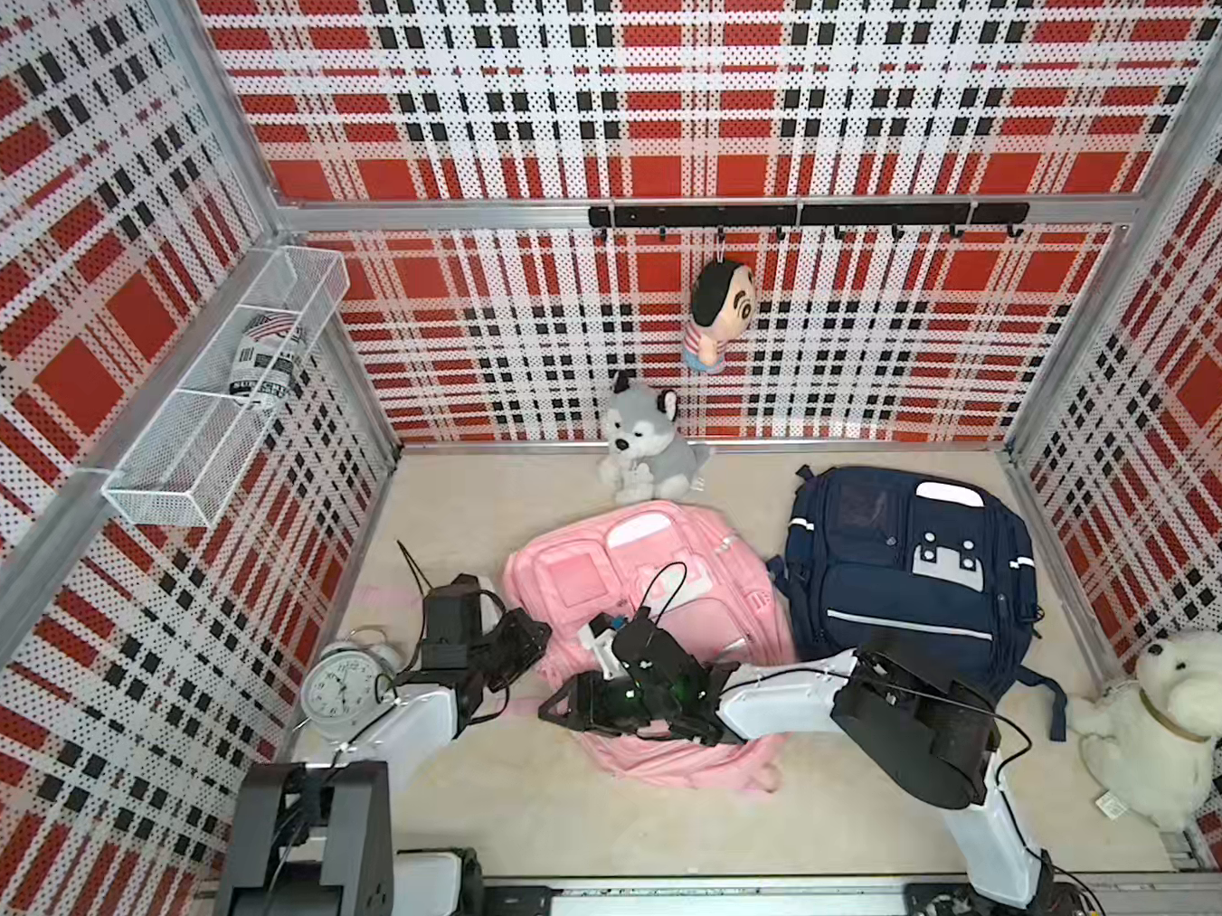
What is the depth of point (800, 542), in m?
1.060
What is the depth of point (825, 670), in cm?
57.5
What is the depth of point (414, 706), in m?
0.594
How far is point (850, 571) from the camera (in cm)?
100.6
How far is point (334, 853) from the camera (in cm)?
42.8
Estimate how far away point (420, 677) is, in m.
0.671
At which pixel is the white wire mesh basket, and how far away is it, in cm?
(184, 469), 69.5 cm
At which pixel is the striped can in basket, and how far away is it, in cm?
(266, 363), 74.6 cm
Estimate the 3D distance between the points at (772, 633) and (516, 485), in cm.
54.5
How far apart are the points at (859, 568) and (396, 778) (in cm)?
70.8
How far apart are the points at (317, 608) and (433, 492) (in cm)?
26.6
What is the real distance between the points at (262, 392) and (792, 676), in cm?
64.5
